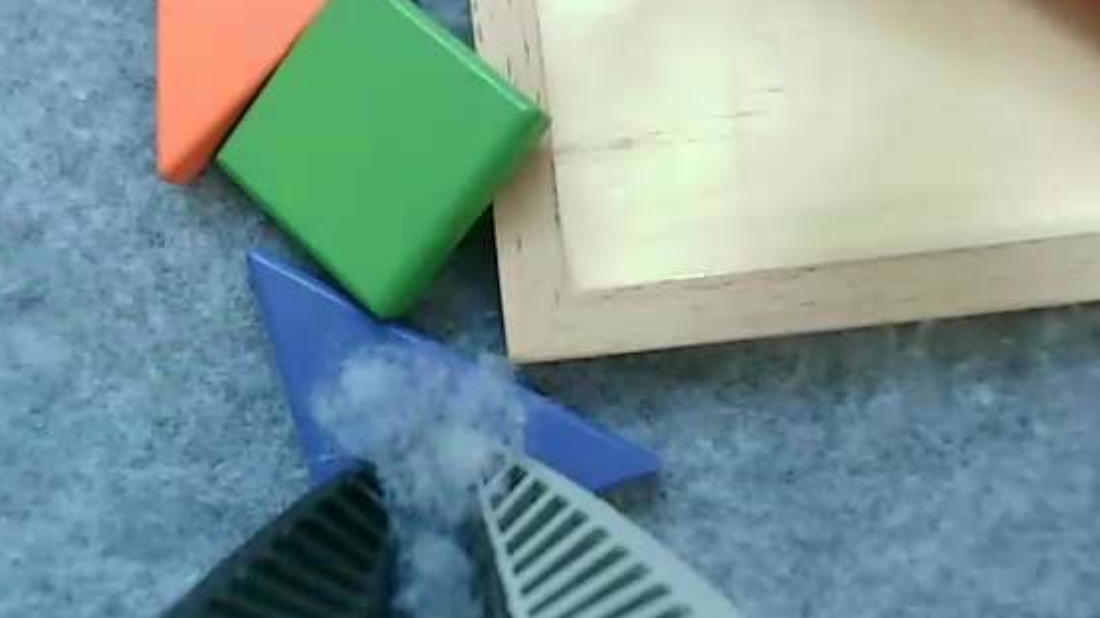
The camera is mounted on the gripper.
1. Measured horizontally, which side edge of the photo is a shorter distance from the square wooden tray @ (839, 102): left or right?
right
2. Drag the square wooden tray @ (839, 102) horizontally toward the nearest side edge of the frame. Which of its sides is at the back, right or left?
left
3. Say someone nudges the blue triangle @ (320, 329) straight toward the middle of the picture. Would it slide left or right?
right
